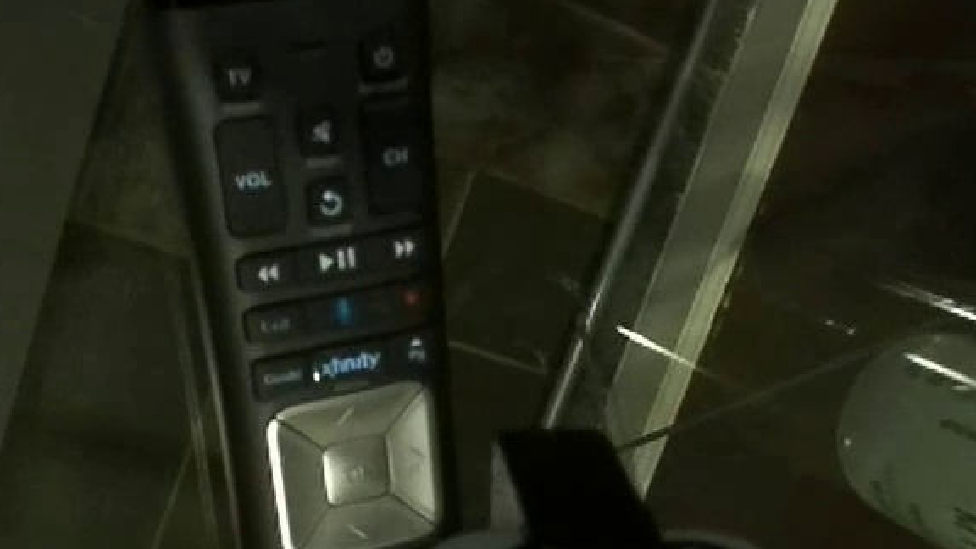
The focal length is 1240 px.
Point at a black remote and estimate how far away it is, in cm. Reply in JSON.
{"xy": [293, 44], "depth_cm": 21.5}
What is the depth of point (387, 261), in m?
0.230
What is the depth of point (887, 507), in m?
0.295
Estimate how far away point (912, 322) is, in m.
0.329
